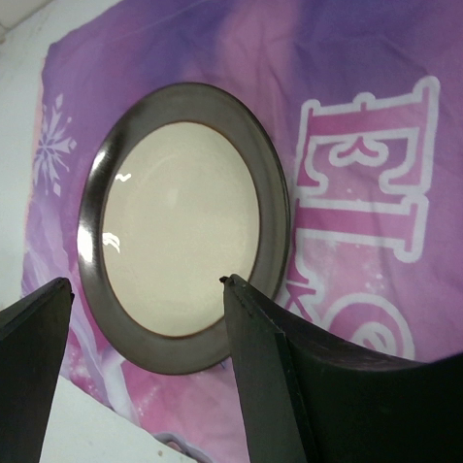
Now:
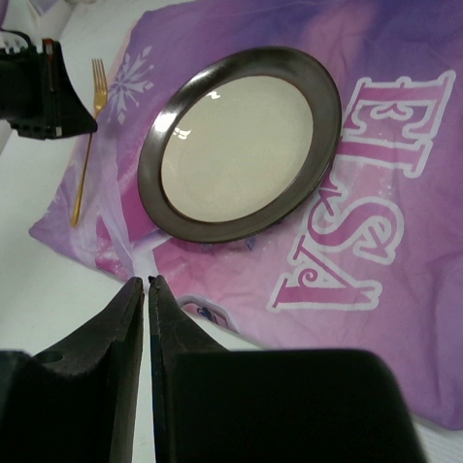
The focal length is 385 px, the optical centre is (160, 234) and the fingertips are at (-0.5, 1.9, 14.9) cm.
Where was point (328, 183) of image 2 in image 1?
[296, 274]
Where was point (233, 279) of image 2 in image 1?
[211, 411]
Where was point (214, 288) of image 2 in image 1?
[192, 425]
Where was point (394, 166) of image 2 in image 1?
[379, 243]
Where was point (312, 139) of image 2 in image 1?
[258, 210]
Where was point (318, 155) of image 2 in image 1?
[271, 236]
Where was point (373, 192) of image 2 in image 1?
[358, 286]
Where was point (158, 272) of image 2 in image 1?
[130, 399]
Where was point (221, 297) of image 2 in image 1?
[203, 440]
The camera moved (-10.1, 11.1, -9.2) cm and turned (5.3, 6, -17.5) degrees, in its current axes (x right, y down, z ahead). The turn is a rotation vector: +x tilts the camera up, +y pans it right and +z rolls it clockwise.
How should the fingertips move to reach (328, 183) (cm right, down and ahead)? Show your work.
In image 1: (296, 274)
Lens distortion: small
Corrected for the turn = (296, 274) rotated by (-5.3, -6, 17.5) degrees = (231, 341)
Disparity in y = 341 - 183 = 158 px
Pixels from centre = 341 - 234 = 107 px
Depth = (focal length * move down - pixels from centre * move ahead) / disparity = (385 * 11.1 - 107 * (-9.2)) / 158 = (4273.5 - (-984.4)) / 158 = 5257.9 / 158 = 33.3 cm
Right of the camera = (x - centre x) * depth / focal length = (328 - 160) * 33.3 / 385 = 14.5 cm
Down from the camera = (y - centre y) * depth / focal length = (183 - 234) * 33.3 / 385 = -4.4 cm
From the fingertips = (right, down, depth) - fingertips = (14.5, -4.4, 33.3) - (-0.5, 1.9, 14.9) = (15.0, -6.3, 18.4) cm
Between the fingers? no
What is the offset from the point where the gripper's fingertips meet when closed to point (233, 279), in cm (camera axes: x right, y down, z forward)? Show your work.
In image 1: (211, 411)
Lens distortion: small
Corrected for the turn = (211, 411) rotated by (-5.3, -6, 17.5) degrees = (109, 457)
Disparity in y = 457 - 279 = 178 px
Pixels from centre = 457 - 234 = 223 px
Depth = (focal length * move down - pixels from centre * move ahead) / disparity = (385 * 11.1 - 223 * (-9.2)) / 178 = (4273.5 - (-2051.6)) / 178 = 6325.1 / 178 = 35.5 cm
Right of the camera = (x - centre x) * depth / focal length = (233 - 160) * 35.5 / 385 = 6.7 cm
Down from the camera = (y - centre y) * depth / focal length = (279 - 234) * 35.5 / 385 = 4.1 cm
From the fingertips = (right, down, depth) - fingertips = (6.7, 4.1, 35.5) - (-0.5, 1.9, 14.9) = (7.2, 2.2, 20.6) cm
Between the fingers? no
